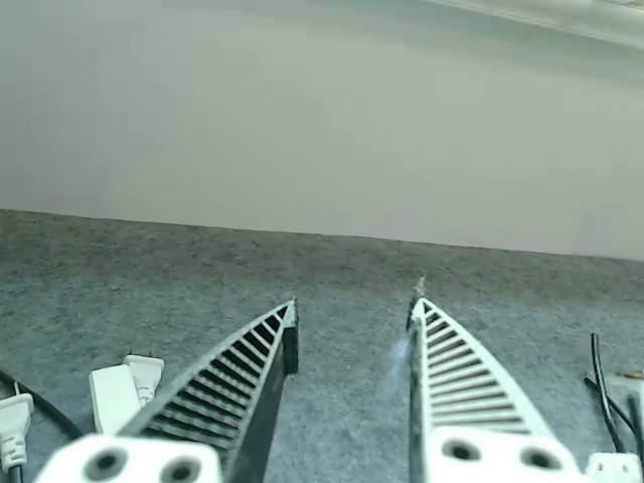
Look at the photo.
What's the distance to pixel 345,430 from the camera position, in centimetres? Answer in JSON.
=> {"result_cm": 27.3}
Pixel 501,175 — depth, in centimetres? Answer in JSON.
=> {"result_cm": 49.7}
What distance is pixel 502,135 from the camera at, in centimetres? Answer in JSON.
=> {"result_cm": 47.3}
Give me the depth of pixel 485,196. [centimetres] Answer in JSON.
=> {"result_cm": 50.7}
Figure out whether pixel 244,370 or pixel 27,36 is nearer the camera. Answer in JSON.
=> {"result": "pixel 244,370"}
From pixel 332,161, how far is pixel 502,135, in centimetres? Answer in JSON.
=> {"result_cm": 17.9}
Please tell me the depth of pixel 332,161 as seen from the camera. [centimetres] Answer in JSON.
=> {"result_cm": 46.1}
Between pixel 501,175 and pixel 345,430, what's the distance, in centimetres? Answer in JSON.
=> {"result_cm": 34.3}
